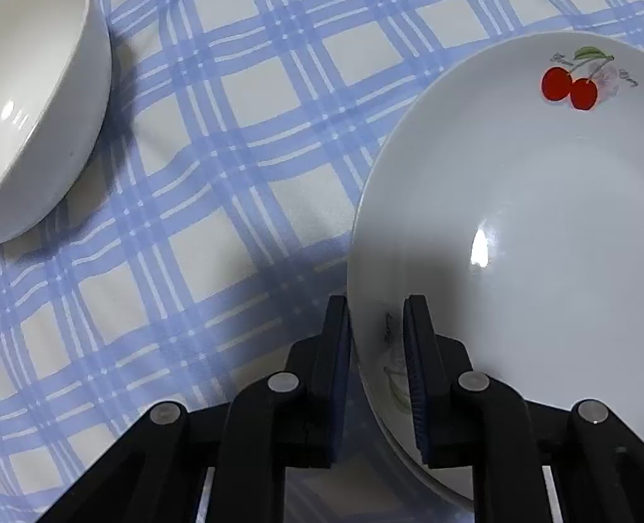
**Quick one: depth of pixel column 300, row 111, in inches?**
I'd say 6.1 in.

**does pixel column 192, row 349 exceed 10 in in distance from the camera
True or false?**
False.

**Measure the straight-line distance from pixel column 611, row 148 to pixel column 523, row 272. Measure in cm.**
They're about 7.7 cm apart.

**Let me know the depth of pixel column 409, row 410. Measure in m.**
Around 0.114 m.

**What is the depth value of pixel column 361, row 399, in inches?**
Roughly 5.5 in from the viewpoint.

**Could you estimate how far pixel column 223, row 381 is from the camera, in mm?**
I'd estimate 142 mm.

